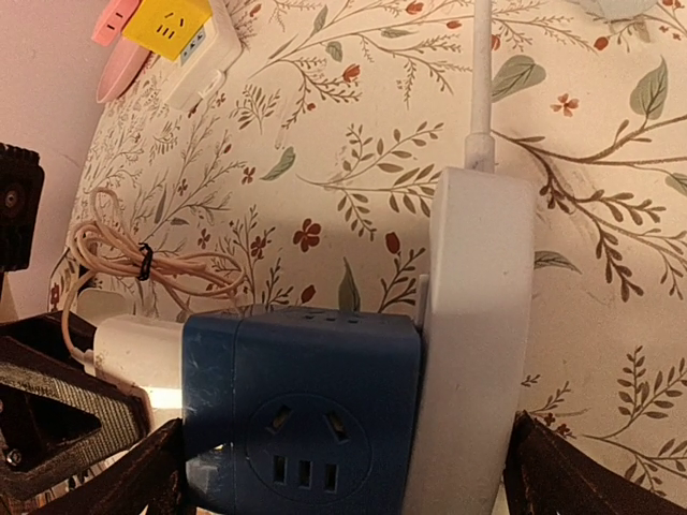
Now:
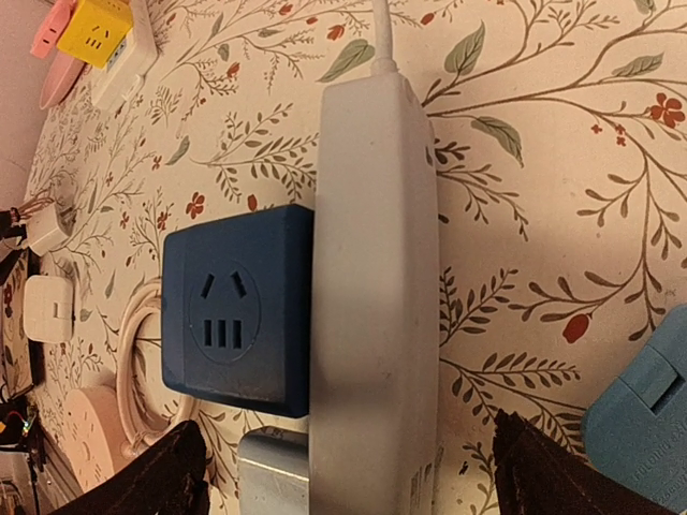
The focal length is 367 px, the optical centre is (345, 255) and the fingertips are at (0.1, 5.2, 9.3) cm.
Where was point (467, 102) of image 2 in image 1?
[660, 153]
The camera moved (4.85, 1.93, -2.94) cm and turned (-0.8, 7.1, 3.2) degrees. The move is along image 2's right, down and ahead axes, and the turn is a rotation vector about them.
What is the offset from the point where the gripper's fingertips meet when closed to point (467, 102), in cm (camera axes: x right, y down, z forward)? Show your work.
In image 1: (660, 153)
Lens distortion: too large to triangulate
Depth ≈ 13.7 cm
Right of the camera ≈ 5.0 cm
Down from the camera ≈ -6.3 cm
Offset = (right, down, depth) - fingertips = (5.0, -6.3, 13.7) - (0.1, 5.2, 9.3) = (4.9, -11.5, 4.4) cm
Between the fingers? no
